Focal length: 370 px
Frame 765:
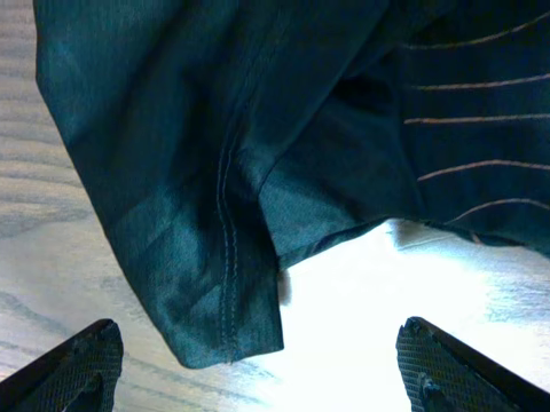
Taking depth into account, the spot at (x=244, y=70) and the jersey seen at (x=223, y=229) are 4.0cm apart.
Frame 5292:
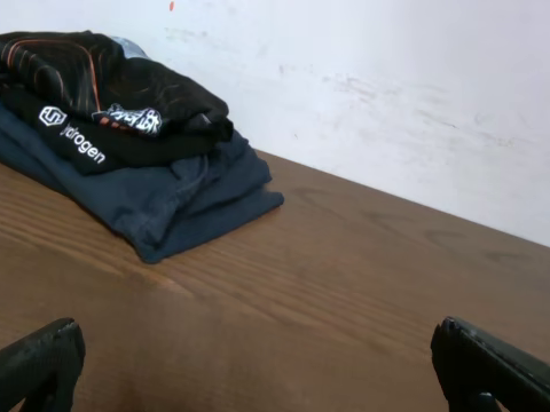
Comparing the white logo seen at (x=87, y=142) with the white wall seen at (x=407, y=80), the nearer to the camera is the white logo.
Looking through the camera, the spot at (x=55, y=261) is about 29.6cm away.
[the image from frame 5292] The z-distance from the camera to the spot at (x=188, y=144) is 37.5cm.
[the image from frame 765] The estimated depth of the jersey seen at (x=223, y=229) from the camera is 9.7cm.
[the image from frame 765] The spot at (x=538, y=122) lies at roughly 9.0cm from the camera.
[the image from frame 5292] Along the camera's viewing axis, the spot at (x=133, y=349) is 25.6cm out.
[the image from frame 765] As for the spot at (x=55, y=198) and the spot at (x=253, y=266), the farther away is the spot at (x=55, y=198).
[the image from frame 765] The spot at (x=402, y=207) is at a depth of 9.3cm.
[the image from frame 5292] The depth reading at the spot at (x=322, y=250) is 43.3cm.
